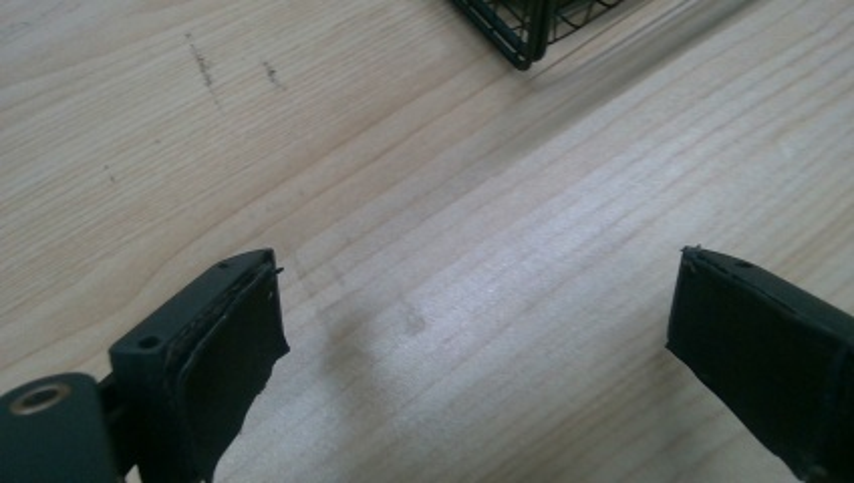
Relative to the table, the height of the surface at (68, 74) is 0 millimetres.
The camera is 116 millimetres above the table.
